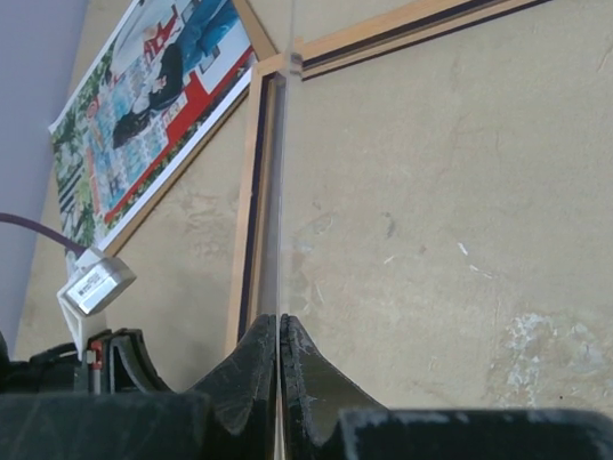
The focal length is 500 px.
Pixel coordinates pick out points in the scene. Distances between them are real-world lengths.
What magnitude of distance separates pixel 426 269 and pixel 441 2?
18.5 centimetres

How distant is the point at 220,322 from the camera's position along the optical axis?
438 millimetres

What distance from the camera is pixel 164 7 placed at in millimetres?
594

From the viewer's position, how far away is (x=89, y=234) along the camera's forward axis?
624 millimetres

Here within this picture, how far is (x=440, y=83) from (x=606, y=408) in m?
0.215

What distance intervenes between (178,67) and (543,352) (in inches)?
18.21

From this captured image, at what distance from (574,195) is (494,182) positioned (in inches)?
1.75

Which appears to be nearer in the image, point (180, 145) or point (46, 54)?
point (180, 145)

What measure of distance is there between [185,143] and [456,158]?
299 millimetres

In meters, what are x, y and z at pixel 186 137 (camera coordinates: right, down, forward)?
(-0.126, -0.097, 0.516)

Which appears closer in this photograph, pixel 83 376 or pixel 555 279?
pixel 555 279

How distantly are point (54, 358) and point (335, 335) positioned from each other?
0.211 m

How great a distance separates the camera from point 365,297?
1.133 feet

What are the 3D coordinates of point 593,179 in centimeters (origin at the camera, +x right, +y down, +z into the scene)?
(15.1, -2.6, 26.8)

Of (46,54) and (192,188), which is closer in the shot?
(192,188)

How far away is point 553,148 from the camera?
28.4cm

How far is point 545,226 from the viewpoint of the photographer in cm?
27.9

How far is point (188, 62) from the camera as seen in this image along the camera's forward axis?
53.8 cm

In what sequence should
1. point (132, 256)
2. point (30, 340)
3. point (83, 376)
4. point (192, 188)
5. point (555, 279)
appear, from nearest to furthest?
point (555, 279), point (83, 376), point (192, 188), point (132, 256), point (30, 340)

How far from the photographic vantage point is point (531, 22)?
30.5 centimetres

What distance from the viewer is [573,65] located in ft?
0.934

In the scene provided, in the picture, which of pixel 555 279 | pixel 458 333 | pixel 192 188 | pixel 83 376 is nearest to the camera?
pixel 555 279

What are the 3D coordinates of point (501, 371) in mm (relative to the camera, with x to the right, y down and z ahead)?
(109, 79, 279)
